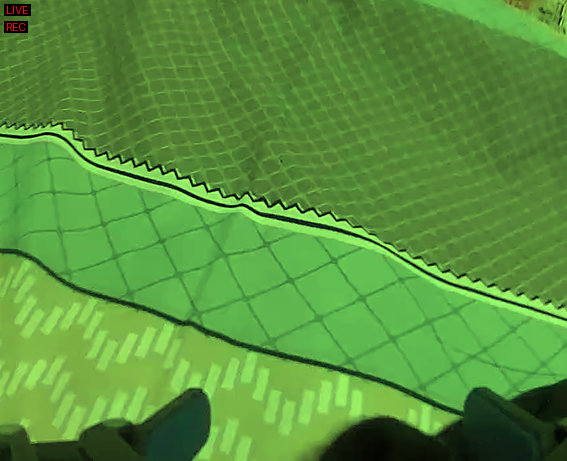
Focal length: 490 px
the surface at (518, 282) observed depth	28.2 cm
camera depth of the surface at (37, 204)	25.6 cm
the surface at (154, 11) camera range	34.7 cm
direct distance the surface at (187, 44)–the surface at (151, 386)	24.8 cm
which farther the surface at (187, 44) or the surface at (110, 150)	the surface at (187, 44)
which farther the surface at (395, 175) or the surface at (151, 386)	the surface at (395, 175)
